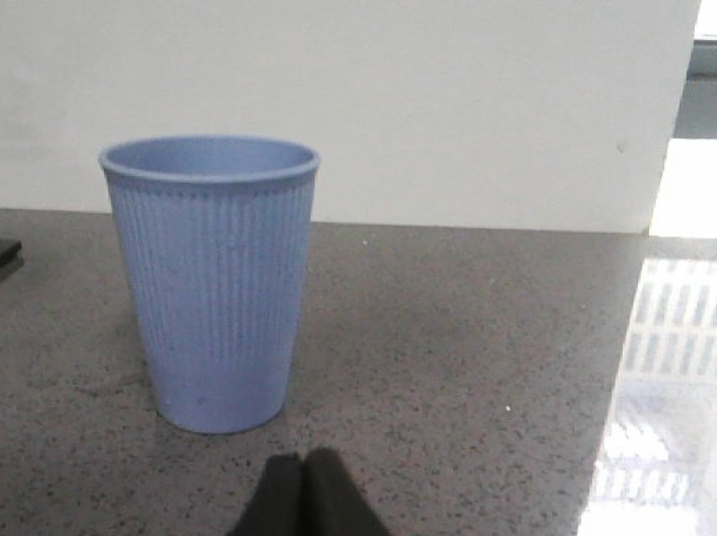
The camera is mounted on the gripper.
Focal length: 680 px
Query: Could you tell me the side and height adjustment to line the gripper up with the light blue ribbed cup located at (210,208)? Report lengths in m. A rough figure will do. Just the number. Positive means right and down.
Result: (-0.03, -0.03)
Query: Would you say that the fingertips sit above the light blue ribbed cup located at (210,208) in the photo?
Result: no
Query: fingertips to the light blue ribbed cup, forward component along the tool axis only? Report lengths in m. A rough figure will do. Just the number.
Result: 0.13
